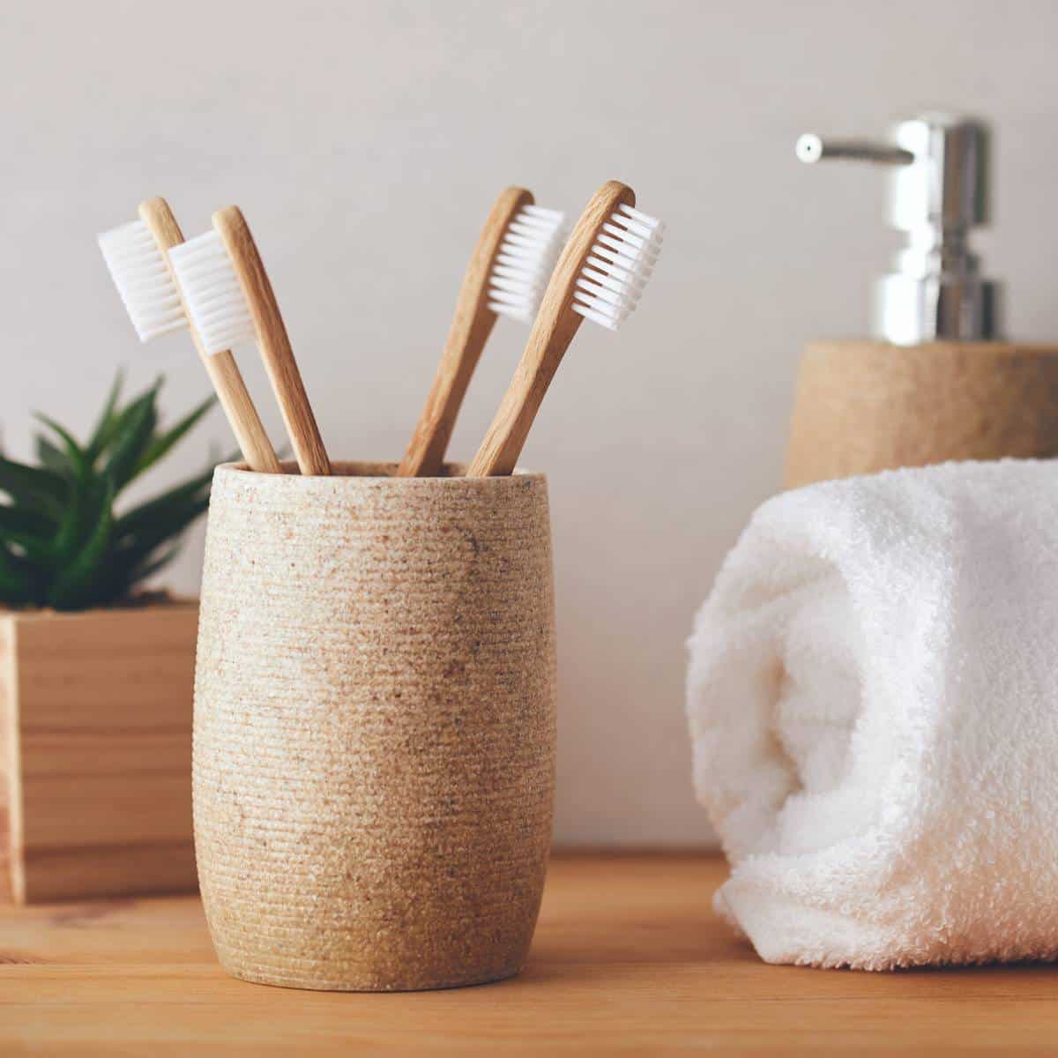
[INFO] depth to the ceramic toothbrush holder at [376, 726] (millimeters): 485
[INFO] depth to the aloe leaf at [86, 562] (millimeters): 587
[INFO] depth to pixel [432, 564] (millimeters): 486
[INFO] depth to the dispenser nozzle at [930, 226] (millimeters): 608
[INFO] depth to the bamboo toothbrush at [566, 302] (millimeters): 494
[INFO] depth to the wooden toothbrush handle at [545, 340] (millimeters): 496
